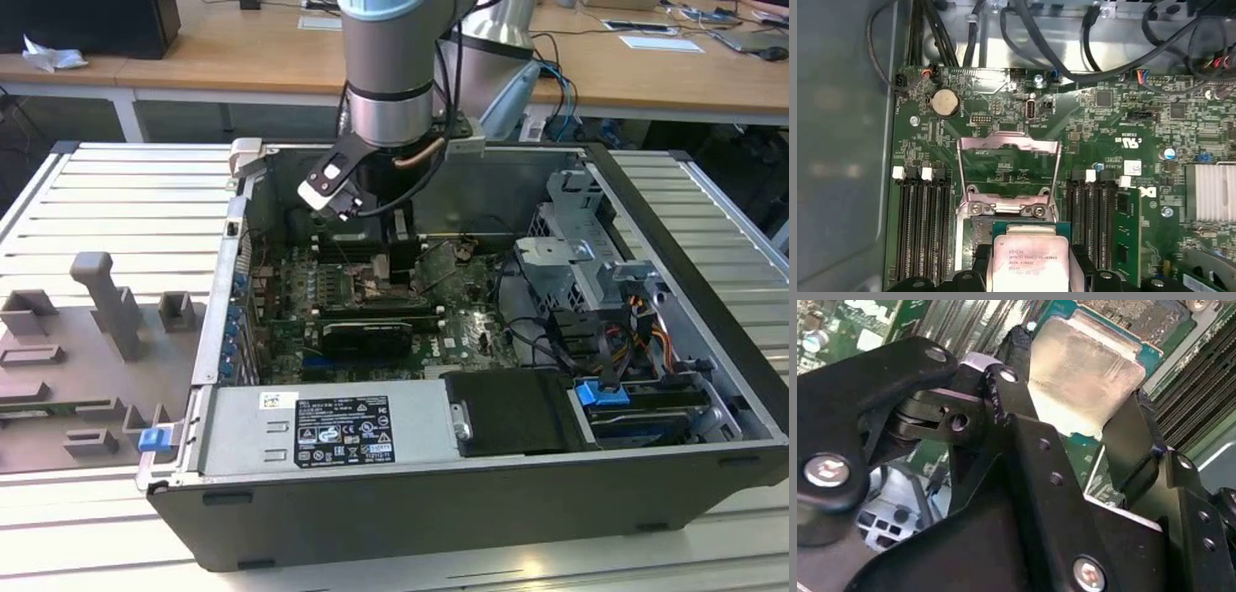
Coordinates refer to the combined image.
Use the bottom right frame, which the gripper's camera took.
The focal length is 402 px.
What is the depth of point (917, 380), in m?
0.093
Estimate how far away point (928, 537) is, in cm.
6.3
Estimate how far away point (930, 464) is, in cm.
24.6
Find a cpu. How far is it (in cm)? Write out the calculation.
Position in the image: (1083, 366)
Endpoints: (1031, 344), (1125, 399)
Size in pixels = √((1125 - 1031)² + (399 - 344)²) = 109 px
Physical size ≈ 4.1 cm
Depth = focal length · physical size / size in pixels = 402 · 4.1 / 109 = 15.1 cm
